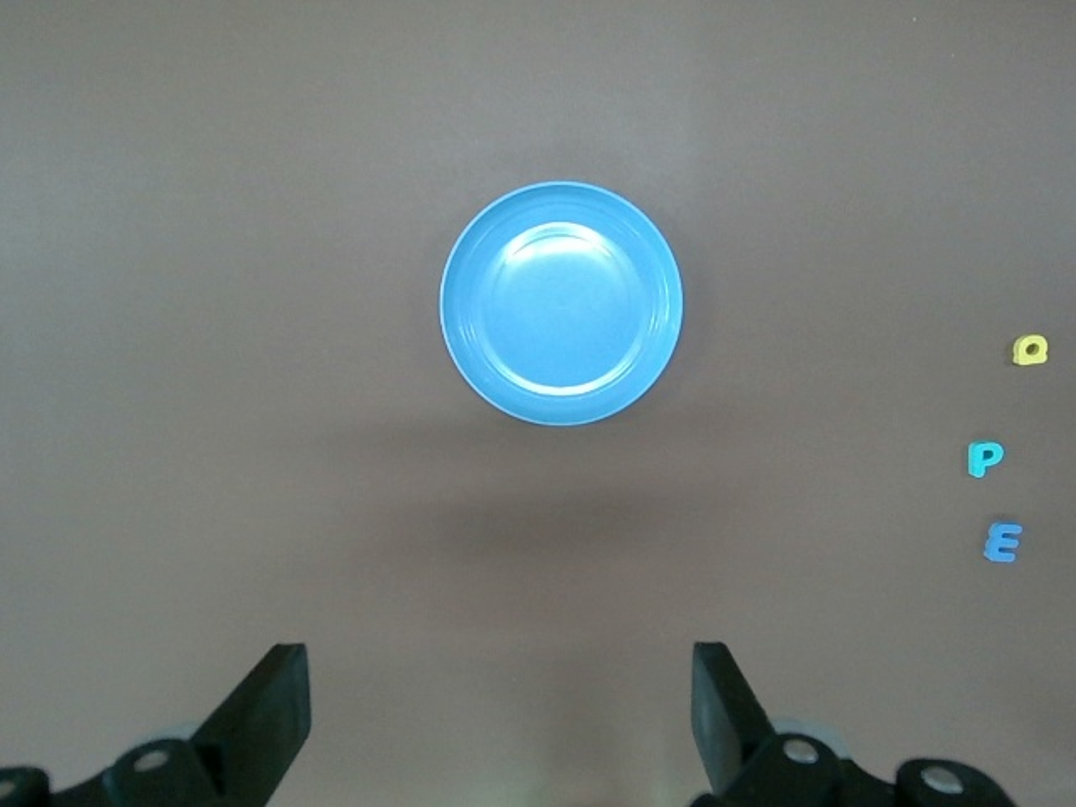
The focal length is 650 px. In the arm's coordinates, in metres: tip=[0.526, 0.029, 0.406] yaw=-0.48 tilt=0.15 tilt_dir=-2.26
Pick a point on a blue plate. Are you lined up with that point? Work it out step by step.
Blue plate: pixel (562, 298)
Spot straight below the gripper: (544, 373)
Offset right in the picture ~ 0.016 m
Offset up in the picture ~ 0.063 m
Picture right, in the arm's axes = (cos(yaw), sin(yaw)) = (cos(-0.48), sin(-0.48)) = (0.887, -0.462)
Picture up, in the arm's axes = (-sin(yaw), cos(yaw)) = (0.462, 0.887)
Move = offset right * picture right + offset up * picture up = 0.016 * (0.887, -0.462) + 0.063 * (0.462, 0.887) = (0.043, 0.048) m
Goal = tip + move = (0.526, 0.029) + (0.043, 0.048) = (0.569, 0.077) m
Length of the move = sqrt(0.043**2 + 0.048**2) = 0.064 m
Lined up (within 0.02 m)? 0.064 >= 0.02, so no
